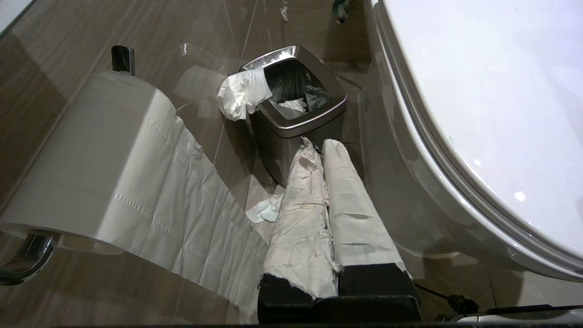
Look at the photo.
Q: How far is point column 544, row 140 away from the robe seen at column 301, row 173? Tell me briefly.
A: I can't see the robe here.
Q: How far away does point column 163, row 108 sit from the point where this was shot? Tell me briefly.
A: Somewhere near 7.7 inches.
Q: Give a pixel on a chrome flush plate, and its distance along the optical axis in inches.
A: This photo doesn't show any chrome flush plate.
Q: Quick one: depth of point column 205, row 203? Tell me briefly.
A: Estimated at 10.6 inches.
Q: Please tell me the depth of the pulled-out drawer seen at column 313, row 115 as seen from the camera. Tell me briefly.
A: The camera can't see the pulled-out drawer from here.
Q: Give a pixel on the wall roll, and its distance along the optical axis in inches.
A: column 91, row 155, 6.3 inches
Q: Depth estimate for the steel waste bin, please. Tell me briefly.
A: I'd say 22.5 inches.
